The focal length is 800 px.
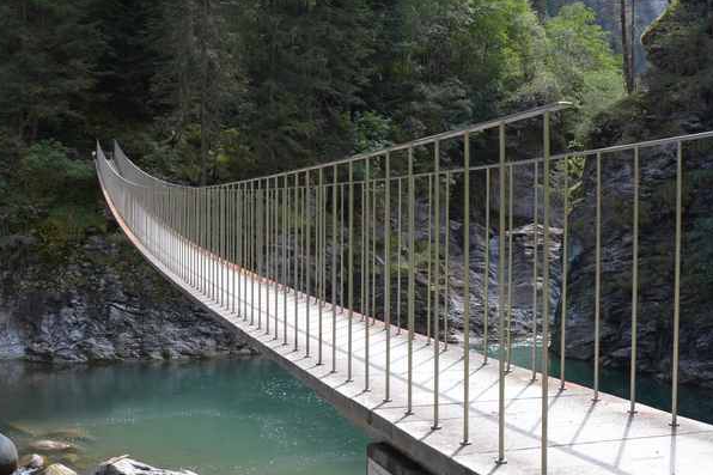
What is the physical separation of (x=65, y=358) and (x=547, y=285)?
1487cm

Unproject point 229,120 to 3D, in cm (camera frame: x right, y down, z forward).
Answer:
(-321, -295, 2017)

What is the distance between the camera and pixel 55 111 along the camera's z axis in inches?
720

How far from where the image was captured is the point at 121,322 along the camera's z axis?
53.9 ft

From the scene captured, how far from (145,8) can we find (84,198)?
20.5 feet

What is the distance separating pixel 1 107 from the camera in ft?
59.3

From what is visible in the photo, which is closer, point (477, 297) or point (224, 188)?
point (224, 188)

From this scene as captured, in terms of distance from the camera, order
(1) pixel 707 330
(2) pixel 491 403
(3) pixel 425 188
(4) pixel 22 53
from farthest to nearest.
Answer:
(3) pixel 425 188 > (4) pixel 22 53 > (1) pixel 707 330 > (2) pixel 491 403

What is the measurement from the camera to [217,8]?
18.7m

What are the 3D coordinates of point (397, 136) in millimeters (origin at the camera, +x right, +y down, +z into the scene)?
(1181, -2883, 23121)

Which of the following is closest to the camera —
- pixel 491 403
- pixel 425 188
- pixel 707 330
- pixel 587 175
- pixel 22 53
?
pixel 491 403

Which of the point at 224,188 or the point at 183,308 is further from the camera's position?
the point at 183,308

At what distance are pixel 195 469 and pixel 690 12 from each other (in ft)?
41.0

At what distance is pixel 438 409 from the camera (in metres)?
2.84

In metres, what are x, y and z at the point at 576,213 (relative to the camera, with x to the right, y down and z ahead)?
(4.19, -0.45, 15.45)

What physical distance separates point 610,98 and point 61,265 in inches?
635

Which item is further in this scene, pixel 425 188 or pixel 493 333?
pixel 425 188

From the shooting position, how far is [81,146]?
2013cm

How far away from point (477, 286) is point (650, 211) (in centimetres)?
679

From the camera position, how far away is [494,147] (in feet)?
82.2

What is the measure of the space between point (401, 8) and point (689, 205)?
14.0m

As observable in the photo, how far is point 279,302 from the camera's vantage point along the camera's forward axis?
6311mm

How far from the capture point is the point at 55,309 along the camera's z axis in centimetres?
1618
